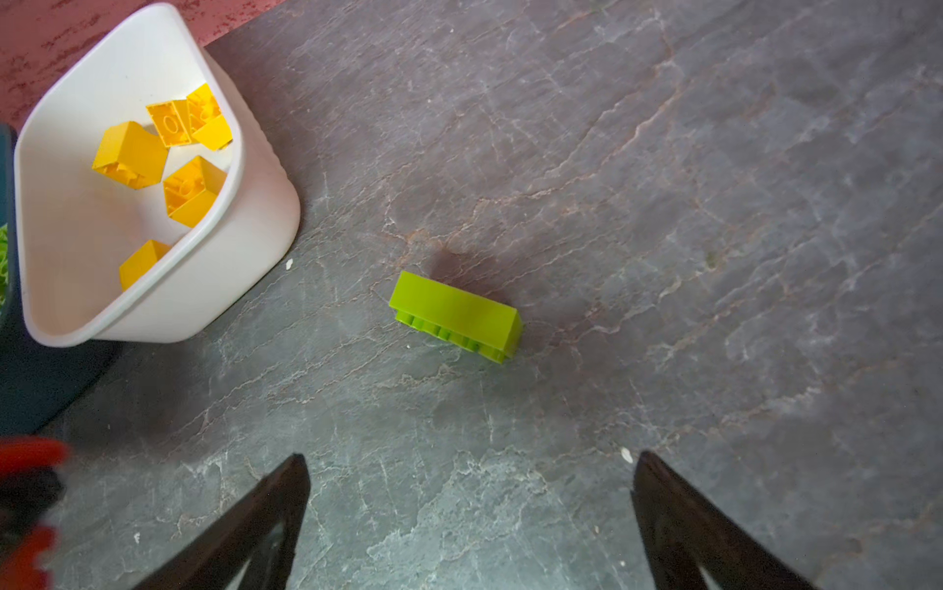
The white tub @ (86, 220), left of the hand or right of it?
left
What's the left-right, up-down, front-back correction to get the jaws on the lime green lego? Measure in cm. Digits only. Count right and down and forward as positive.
+0.1, -0.4, +7.2
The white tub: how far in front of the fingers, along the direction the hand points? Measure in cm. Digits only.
19.4
